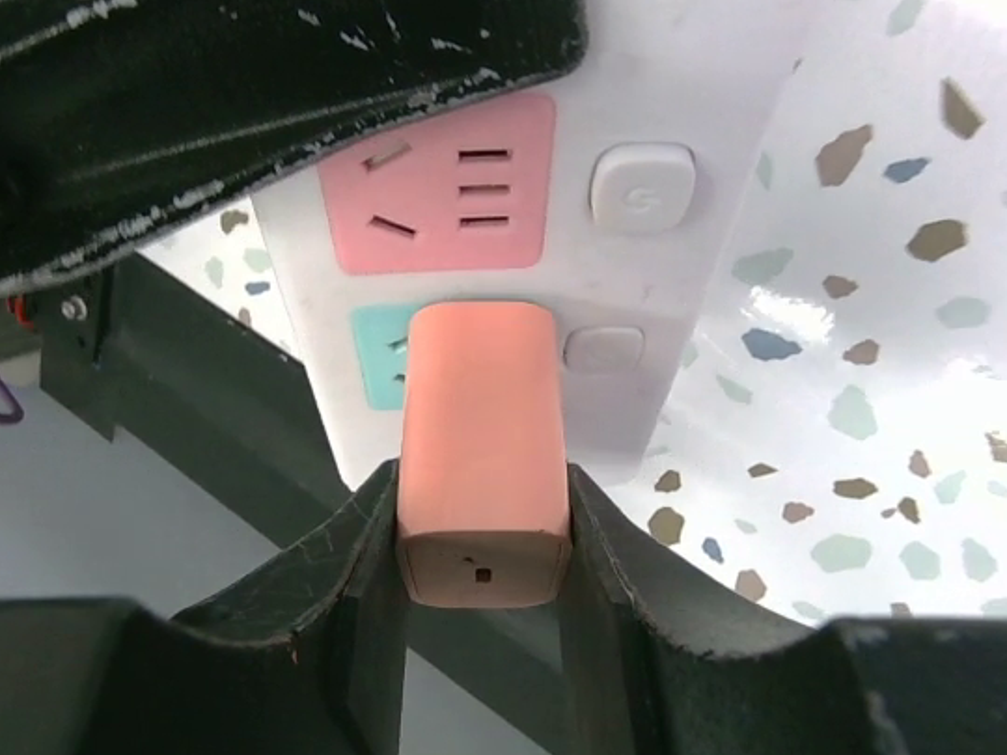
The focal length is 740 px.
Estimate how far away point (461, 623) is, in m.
0.37
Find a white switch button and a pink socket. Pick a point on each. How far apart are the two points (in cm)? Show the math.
White switch button: pixel (642, 185), depth ≈ 11.0 cm
Pink socket: pixel (441, 185), depth ≈ 11.0 cm
Gap across the image ≈ 3.0 cm
Depth gap = 11.0 − 11.0 = 0.0 cm
Straight-line distance = √(gap across the image² + depth gap²) = √(3.0² + 0.0²) = 3.0 cm
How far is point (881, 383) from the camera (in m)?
0.25
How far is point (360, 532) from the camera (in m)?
0.10
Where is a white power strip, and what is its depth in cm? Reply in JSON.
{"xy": [702, 64], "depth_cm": 9.8}
